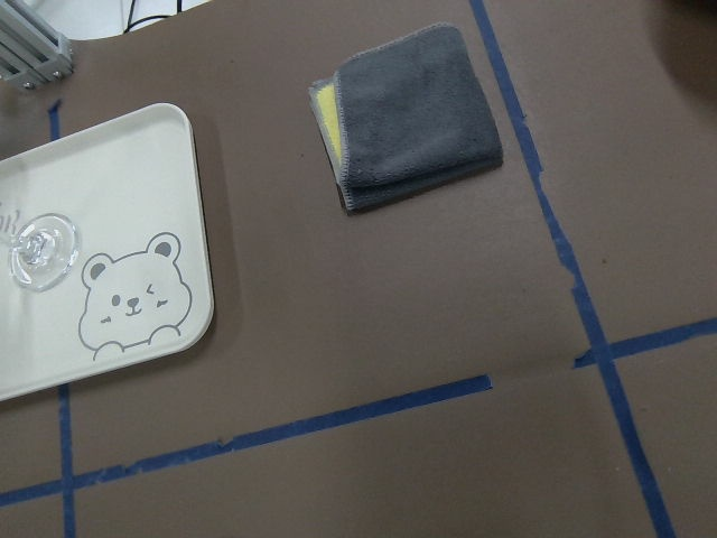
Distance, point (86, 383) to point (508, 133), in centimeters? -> approx 37.9 centimeters
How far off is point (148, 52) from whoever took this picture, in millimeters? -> I'd say 492 millimeters.
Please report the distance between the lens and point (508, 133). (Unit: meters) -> The camera is 0.384 meters from point (508, 133).
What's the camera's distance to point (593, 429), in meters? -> 0.318 meters, roughly.
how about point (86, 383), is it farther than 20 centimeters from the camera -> Yes.
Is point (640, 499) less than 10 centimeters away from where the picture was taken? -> No.
